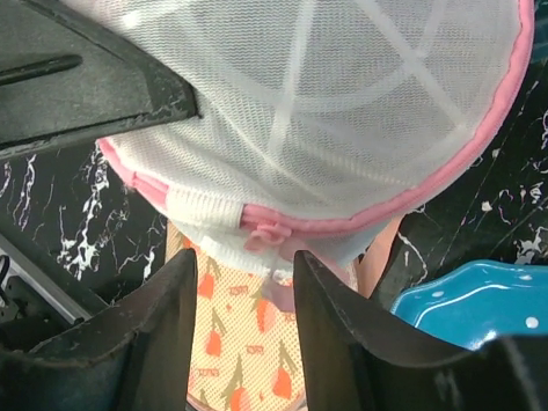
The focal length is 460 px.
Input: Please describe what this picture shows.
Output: The picture shows a dark gripper positioned near a white mesh item with pink trim and a zip, with a carrot-patterned item and a bright blue item on a black marble-patterned surface.
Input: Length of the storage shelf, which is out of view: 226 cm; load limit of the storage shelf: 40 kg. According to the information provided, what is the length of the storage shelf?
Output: The length of the storage shelf is given as 226 cm.
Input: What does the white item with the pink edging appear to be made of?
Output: It appears to be made of a mesh fabric.
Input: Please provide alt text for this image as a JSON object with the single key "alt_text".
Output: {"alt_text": "Gripper fingers near a white mesh item with pink trim, above a carrot-patterned item on a black marble-patterned surface"}
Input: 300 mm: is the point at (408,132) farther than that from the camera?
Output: No.
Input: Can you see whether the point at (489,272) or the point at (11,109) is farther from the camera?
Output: The point at (489,272).
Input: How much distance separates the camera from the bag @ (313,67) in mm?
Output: 134 mm.
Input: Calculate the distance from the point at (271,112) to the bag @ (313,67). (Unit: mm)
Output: 18 mm.
